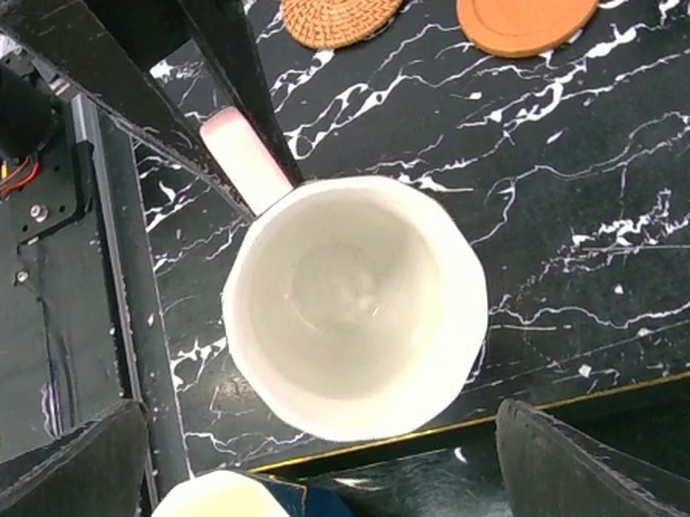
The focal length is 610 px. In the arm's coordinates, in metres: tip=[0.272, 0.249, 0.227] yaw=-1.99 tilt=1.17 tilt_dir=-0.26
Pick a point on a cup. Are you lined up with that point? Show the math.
Cup: at (353, 296)
Spot straight below the gripper: (379, 440)
Offset right in the image ≈ -0.011 m
Offset up in the image ≈ 0.053 m
Image right, in the arm's axes = (cos(yaw), sin(yaw)) = (cos(-1.99), sin(-1.99)) = (-0.407, -0.913)
Image up, in the arm's axes = (-sin(yaw), cos(yaw)) = (0.913, -0.407)
Move = offset right * image right + offset up * image up = -0.011 * (-0.407, -0.913) + 0.053 * (0.913, -0.407) = (0.053, -0.012) m
Target = tip + move = (0.272, 0.249) + (0.053, -0.012) = (0.325, 0.237) m
Distance to move = sqrt(0.053^2 + (-0.012)^2) = 0.054 m
Lined up (within 0.02 m)? 0.054 >= 0.02, so no
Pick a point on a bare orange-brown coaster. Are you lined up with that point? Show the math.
Bare orange-brown coaster: at (519, 10)
Spot straight below the gripper: (379, 440)
Offset right in the image ≈ 0.060 m
Offset up in the image ≈ 0.285 m
Image right, in the arm's axes = (cos(yaw), sin(yaw)) = (cos(-1.99), sin(-1.99)) = (-0.407, -0.913)
Image up, in the arm's axes = (-sin(yaw), cos(yaw)) = (0.913, -0.407)
Move = offset right * image right + offset up * image up = 0.060 * (-0.407, -0.913) + 0.285 * (0.913, -0.407) = (0.236, -0.171) m
Target = tip + move = (0.272, 0.249) + (0.236, -0.171) = (0.508, 0.078) m
Distance to move = sqrt(0.236^2 + (-0.171)^2) = 0.291 m
Lined up (within 0.02 m)? 0.291 >= 0.02, so no
